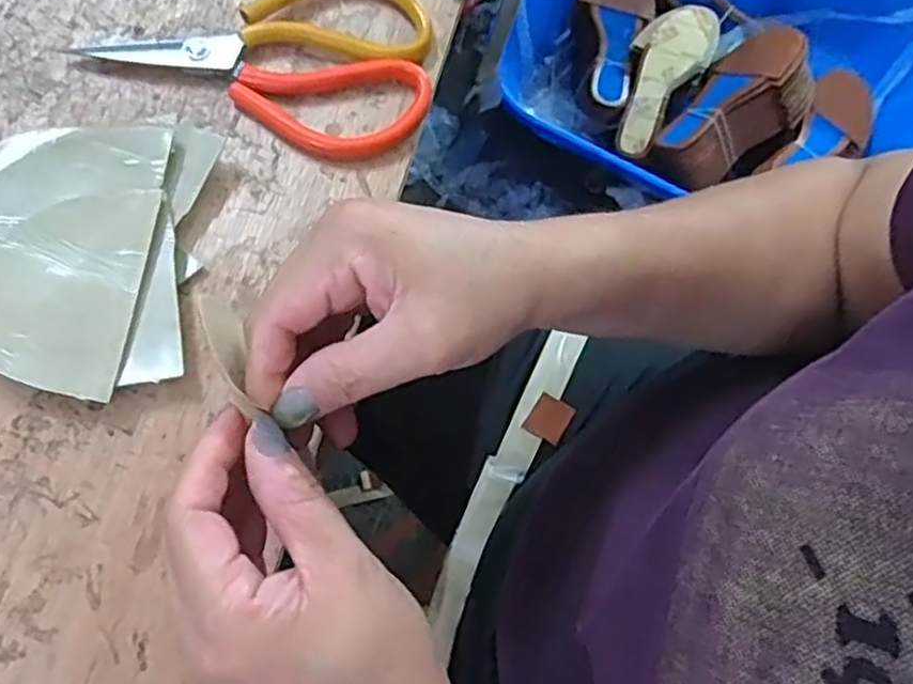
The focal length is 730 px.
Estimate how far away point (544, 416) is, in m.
0.48
